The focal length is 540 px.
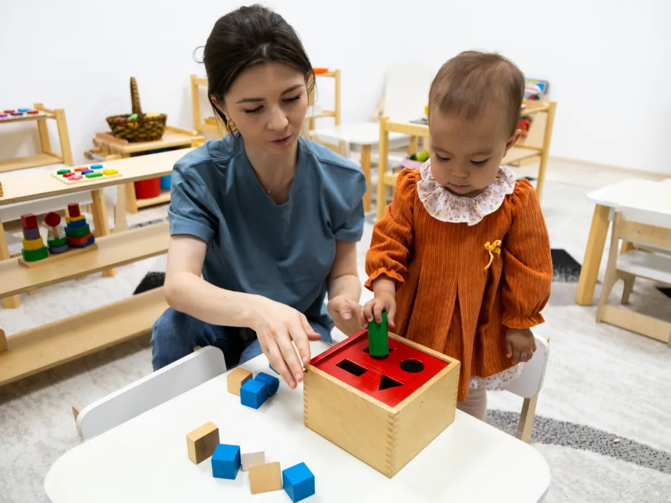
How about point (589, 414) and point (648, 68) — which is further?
point (648, 68)

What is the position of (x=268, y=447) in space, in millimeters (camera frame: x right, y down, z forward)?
(-93, 274, 746)

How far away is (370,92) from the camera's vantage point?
4597 millimetres

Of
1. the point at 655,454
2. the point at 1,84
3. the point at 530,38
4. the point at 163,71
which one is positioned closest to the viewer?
the point at 655,454

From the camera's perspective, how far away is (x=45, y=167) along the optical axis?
2559 millimetres

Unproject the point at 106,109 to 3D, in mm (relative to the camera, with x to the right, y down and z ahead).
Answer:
(-1392, -862, 3229)

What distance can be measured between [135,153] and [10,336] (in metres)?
1.47

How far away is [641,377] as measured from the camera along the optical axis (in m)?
1.80

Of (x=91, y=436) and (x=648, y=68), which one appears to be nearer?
(x=91, y=436)

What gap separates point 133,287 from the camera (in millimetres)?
2370

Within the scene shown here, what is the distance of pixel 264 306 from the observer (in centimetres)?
83

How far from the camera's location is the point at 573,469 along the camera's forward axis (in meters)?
1.42

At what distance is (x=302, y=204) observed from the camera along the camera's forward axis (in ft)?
3.64

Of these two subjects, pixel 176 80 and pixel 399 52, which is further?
pixel 399 52

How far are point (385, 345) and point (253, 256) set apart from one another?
1.40 ft

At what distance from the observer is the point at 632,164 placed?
4.07 m

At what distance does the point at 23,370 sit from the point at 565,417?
1655 mm

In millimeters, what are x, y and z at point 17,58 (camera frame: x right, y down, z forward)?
(-1700, -1029, 2829)

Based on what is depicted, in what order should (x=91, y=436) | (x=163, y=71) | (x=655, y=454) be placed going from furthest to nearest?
(x=163, y=71)
(x=655, y=454)
(x=91, y=436)

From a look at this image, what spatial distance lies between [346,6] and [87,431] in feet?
13.5

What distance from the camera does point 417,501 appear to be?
2.16 feet

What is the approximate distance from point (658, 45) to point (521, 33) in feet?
3.30

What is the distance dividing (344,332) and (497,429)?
389 mm
